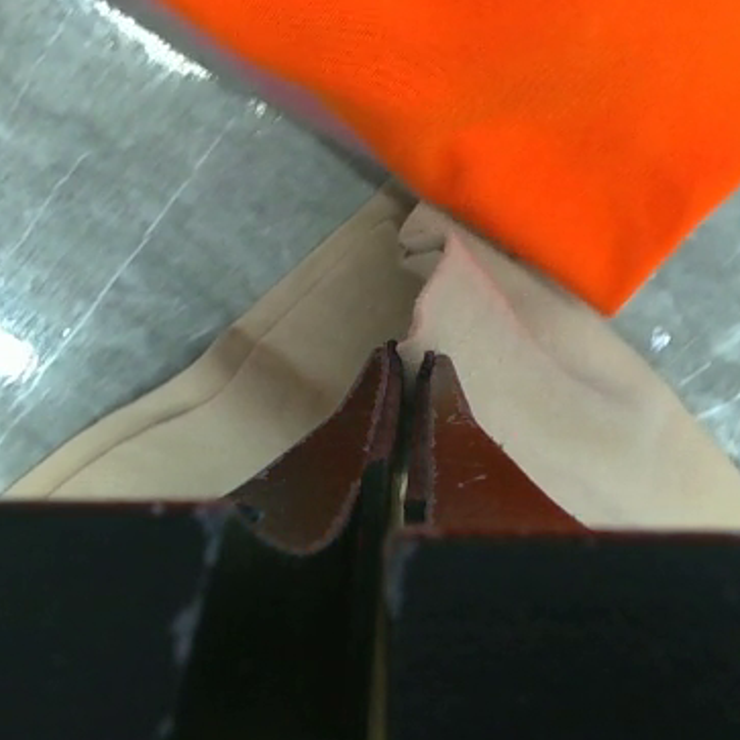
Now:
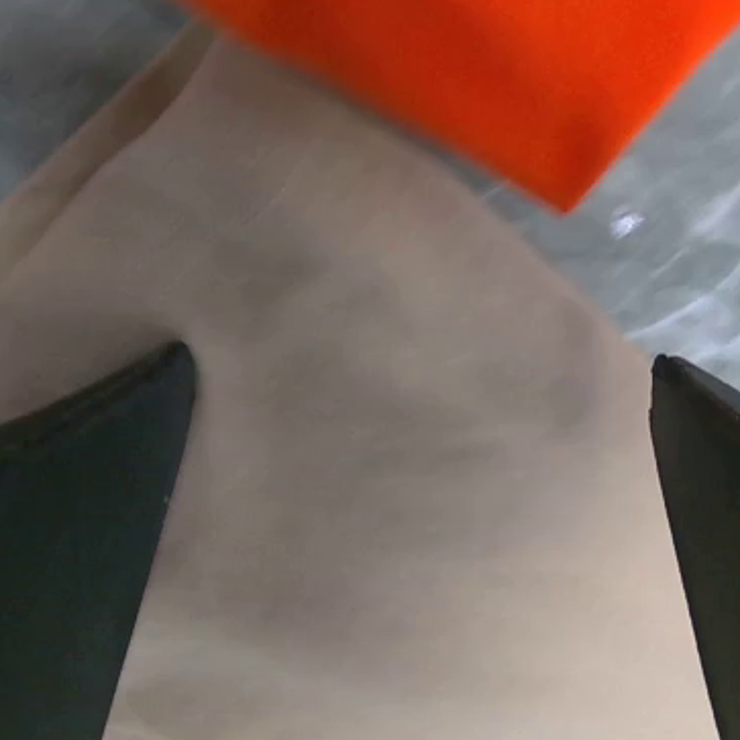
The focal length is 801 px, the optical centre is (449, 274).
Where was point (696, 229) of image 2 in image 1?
[717, 349]
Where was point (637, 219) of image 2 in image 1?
[669, 337]
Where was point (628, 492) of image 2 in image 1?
hidden
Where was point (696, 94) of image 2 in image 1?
[717, 249]
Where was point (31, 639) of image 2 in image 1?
on the gripper
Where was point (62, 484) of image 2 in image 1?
on the gripper
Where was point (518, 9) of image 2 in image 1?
[583, 185]
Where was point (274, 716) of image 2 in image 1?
hidden
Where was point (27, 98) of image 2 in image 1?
[273, 219]
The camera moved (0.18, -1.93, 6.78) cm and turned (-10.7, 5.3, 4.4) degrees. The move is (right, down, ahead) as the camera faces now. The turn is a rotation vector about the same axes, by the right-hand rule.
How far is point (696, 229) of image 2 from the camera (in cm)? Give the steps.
Same point in image 1: (717, 349)
Lens distortion: small
With the camera's turn undone = (717, 349) rotated by (10.7, -5.3, -4.4) degrees = (636, 181)
Shift in x = 636 - 696 = -60 px
Pixels from centre = 636 - 449 = 187 px
Depth = (focal length * move right - pixels from centre * move ahead) / shift = (801 * 0.18 - 187 * 6.78) / (-60) = (144.18 - 1267.86) / (-60) = -1123.68 / (-60) = 18.7 cm
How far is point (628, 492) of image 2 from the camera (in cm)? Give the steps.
Same point in image 1: hidden, so can't triangulate
Estimated depth ≈ 21.6 cm
